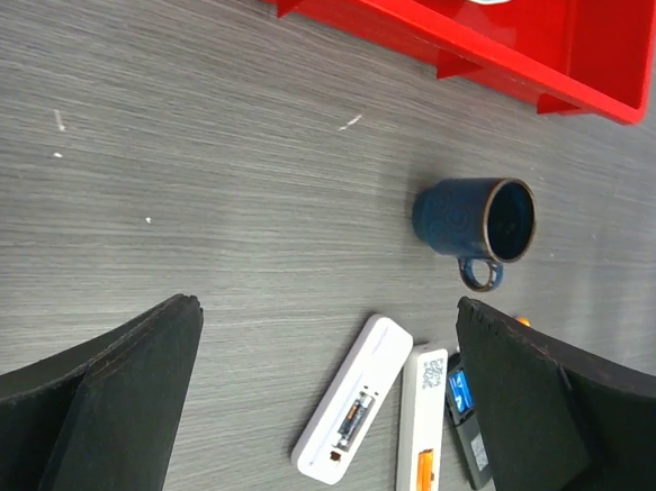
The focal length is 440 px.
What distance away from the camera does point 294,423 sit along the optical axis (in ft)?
1.078

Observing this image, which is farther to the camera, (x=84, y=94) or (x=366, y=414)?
(x=366, y=414)

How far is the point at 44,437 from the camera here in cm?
6.9

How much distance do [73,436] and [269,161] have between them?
237mm

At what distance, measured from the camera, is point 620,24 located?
0.423 meters

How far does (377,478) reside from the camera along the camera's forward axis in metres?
0.382

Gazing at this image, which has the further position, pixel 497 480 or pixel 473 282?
pixel 473 282

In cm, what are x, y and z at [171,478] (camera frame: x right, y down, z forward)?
(-10.0, 14.9, 28.2)

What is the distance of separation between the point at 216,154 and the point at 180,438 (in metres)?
0.183

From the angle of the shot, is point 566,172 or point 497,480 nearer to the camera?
point 497,480

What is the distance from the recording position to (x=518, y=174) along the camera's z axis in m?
0.445

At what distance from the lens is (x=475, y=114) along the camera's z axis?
40.1 cm

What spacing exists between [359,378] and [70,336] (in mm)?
196

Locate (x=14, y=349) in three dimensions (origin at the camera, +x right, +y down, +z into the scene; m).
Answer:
(-0.162, 0.054, 0.229)

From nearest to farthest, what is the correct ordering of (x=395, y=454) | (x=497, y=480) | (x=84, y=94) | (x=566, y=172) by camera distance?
(x=497, y=480) < (x=84, y=94) < (x=395, y=454) < (x=566, y=172)

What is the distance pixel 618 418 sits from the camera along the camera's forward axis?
2.52 inches

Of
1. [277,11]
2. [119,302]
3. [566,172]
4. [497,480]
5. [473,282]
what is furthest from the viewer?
[566,172]

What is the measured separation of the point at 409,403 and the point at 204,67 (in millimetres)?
303

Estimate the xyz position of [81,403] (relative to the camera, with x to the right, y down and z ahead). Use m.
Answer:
(-0.044, 0.028, 0.079)

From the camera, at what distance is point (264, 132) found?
29.2cm

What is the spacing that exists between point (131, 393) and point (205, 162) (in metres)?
0.197

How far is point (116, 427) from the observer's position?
91 millimetres

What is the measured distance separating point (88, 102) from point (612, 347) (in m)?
0.685
